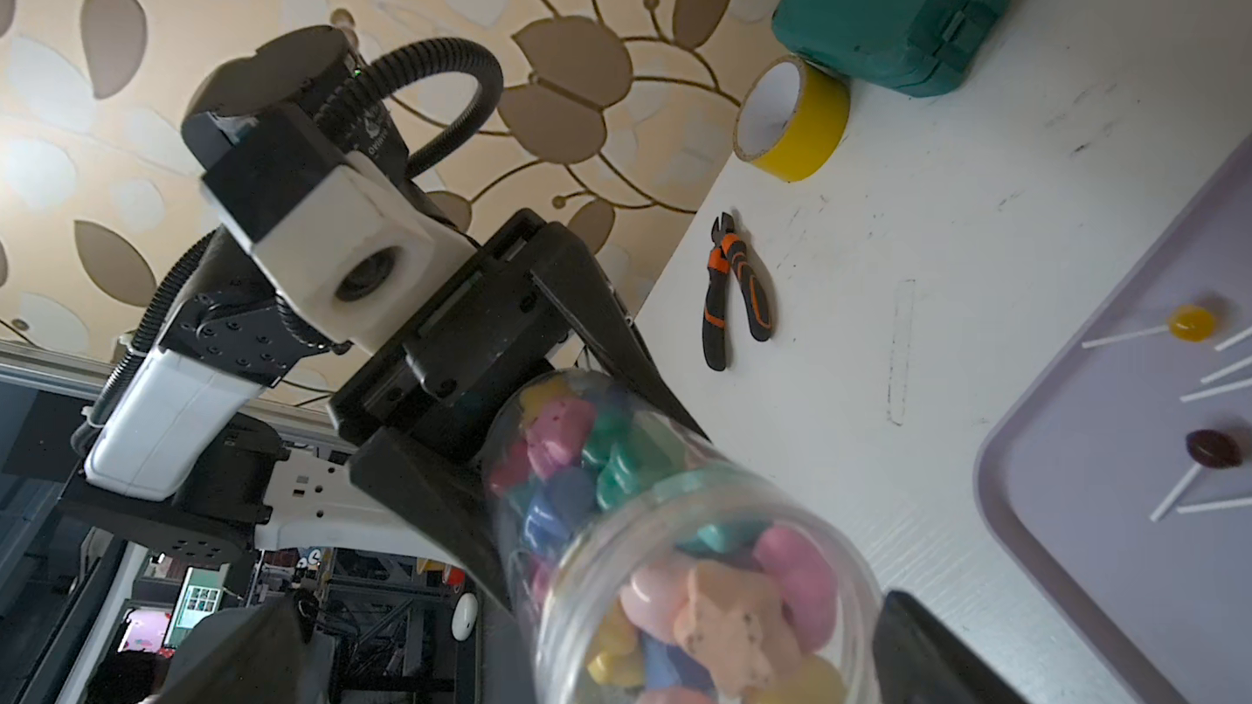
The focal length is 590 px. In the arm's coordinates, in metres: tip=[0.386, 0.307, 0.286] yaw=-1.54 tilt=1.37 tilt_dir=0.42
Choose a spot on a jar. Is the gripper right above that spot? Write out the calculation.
Jar: pixel (746, 665)
Where the gripper would land: (600, 637)
Offset right in the picture ≈ 0.006 m
Offset up in the picture ≈ -0.002 m
Picture right, in the arm's axes = (cos(yaw), sin(yaw)) = (cos(-1.54), sin(-1.54)) = (0.031, -1.000)
Picture up, in the arm's axes = (-sin(yaw), cos(yaw)) = (1.000, 0.031)
Move = offset right × picture right + offset up × picture up = 0.006 × (0.031, -1.000) + (-0.002) × (1.000, 0.031) = (-0.002, -0.006) m
Target = tip + move = (0.386, 0.307) + (-0.002, -0.006) = (0.384, 0.301) m
Distance to move = √((-0.002)² + (-0.006)²) = 0.006 m
Lined up (within 0.02 m)? 0.006 < 0.02, so yes
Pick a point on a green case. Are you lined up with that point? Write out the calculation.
Green case: pixel (892, 2)
Where the gripper would land: (600, 637)
Offset right in the picture ≈ 0.024 m
Offset up in the picture ≈ 0.362 m
Picture right, in the arm's axes = (cos(yaw), sin(yaw)) = (cos(-1.54), sin(-1.54)) = (0.031, -1.000)
Picture up, in the arm's axes = (-sin(yaw), cos(yaw)) = (1.000, 0.031)
Move = offset right × picture right + offset up × picture up = 0.024 × (0.031, -1.000) + 0.362 × (1.000, 0.031) = (0.363, -0.013) m
Target = tip + move = (0.386, 0.307) + (0.363, -0.013) = (0.749, 0.294) m
Distance to move = √(0.363² + (-0.013)²) = 0.363 m
Lined up (within 0.02 m)? 0.363 ≥ 0.02, so no
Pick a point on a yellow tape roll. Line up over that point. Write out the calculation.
Yellow tape roll: pixel (793, 119)
Where the gripper would land: (600, 637)
Offset right in the picture ≈ -0.075 m (as if seen from straight overhead; perspective puts the point's pixel right of the landing spot)
Offset up in the picture ≈ 0.374 m
Picture right, in the arm's axes = (cos(yaw), sin(yaw)) = (cos(-1.54), sin(-1.54)) = (0.031, -1.000)
Picture up, in the arm's axes = (-sin(yaw), cos(yaw)) = (1.000, 0.031)
Move = offset right × picture right + offset up × picture up = -0.075 × (0.031, -1.000) + 0.374 × (1.000, 0.031) = (0.372, 0.087) m
Target = tip + move = (0.386, 0.307) + (0.372, 0.087) = (0.758, 0.394) m
Distance to move = √(0.372² + 0.087²) = 0.382 m
Lined up before the move (within 0.02 m)? 0.382 ≥ 0.02, so no
